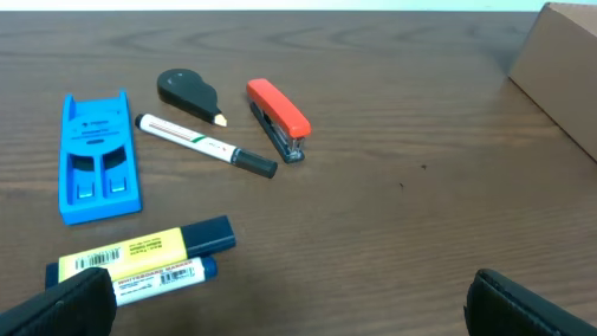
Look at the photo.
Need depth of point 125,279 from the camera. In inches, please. 9.1 in
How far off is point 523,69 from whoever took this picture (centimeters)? 48.9 cm
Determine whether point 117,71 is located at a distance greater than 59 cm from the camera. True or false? false
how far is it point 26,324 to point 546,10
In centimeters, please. 55.4 cm
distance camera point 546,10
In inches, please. 17.7 in
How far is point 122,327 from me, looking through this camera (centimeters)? 22.5 cm
